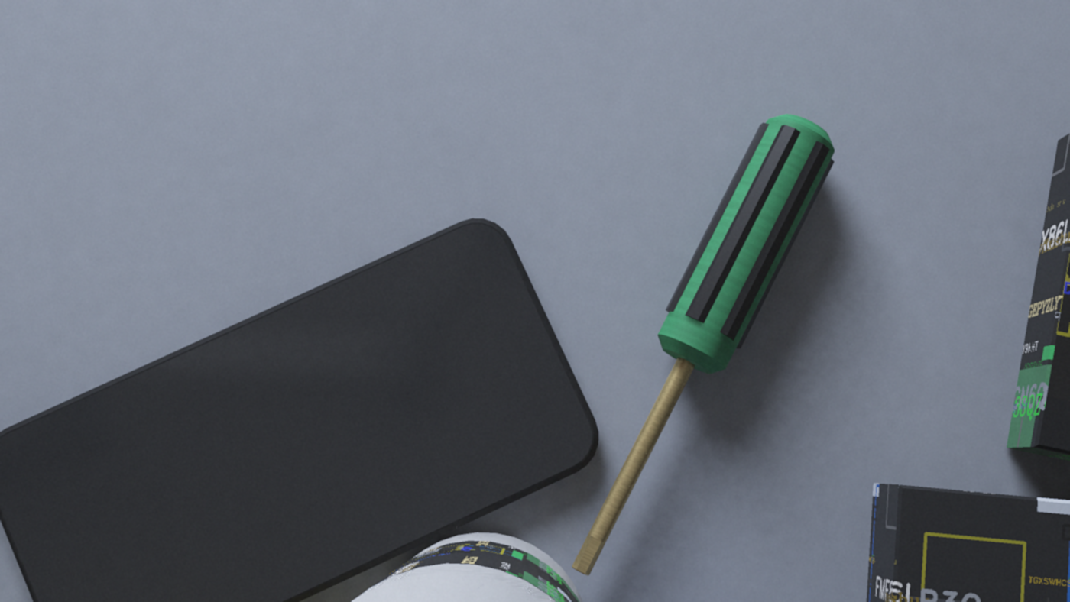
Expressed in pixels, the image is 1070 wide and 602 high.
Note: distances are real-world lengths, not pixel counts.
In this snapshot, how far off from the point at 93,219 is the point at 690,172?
0.566ft

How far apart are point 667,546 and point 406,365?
88mm

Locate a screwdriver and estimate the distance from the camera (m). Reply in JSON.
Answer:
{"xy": [727, 281], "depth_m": 0.352}

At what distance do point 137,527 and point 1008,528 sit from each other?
0.23 metres

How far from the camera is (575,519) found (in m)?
0.37

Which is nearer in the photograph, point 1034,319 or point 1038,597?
point 1038,597

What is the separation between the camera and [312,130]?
14.98 inches

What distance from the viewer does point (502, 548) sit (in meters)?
0.31

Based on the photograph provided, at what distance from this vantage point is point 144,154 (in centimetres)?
38.0

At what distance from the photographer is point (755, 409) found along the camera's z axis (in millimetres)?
370

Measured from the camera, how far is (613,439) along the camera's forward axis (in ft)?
1.21

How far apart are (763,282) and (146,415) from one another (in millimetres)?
174

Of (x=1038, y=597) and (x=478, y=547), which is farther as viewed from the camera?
(x=1038, y=597)

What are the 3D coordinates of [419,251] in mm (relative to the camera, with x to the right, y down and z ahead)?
(-32, -14, 368)

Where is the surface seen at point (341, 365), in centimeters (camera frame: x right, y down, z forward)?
(-5.4, 1.8, 36.4)

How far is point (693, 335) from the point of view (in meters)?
0.35

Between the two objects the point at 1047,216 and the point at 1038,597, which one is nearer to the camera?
the point at 1038,597

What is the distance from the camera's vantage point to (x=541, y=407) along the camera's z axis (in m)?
0.36
